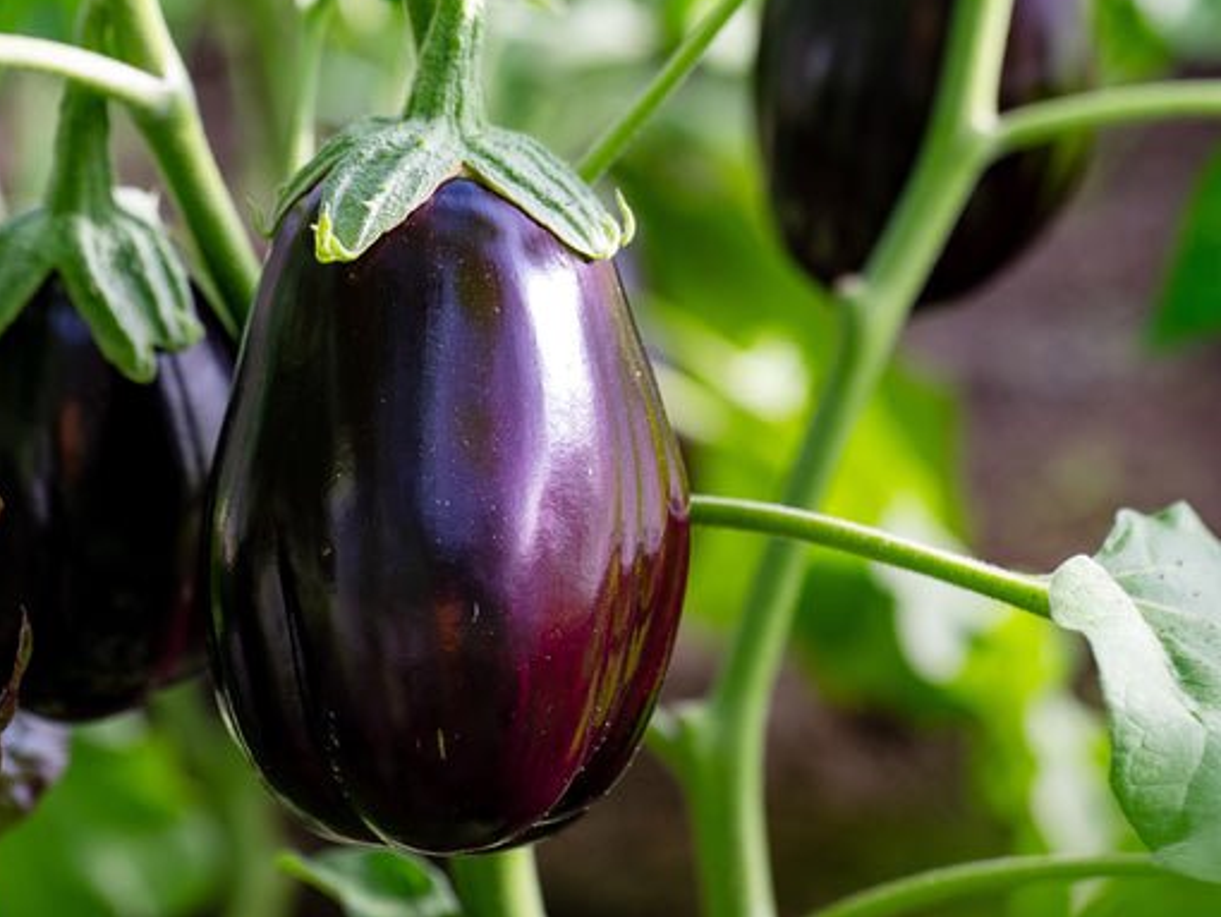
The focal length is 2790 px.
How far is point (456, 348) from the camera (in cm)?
52.3
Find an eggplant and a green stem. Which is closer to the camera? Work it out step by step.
Eggplant: pixel (444, 532), depth ≈ 51.8 cm
Green stem: pixel (944, 891), depth ≈ 65.6 cm
Depths: 51.8 < 65.6
Closer to the camera: eggplant
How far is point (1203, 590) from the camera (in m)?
0.56
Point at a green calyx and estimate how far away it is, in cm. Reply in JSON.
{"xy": [448, 135], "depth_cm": 55.0}
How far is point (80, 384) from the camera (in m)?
0.61
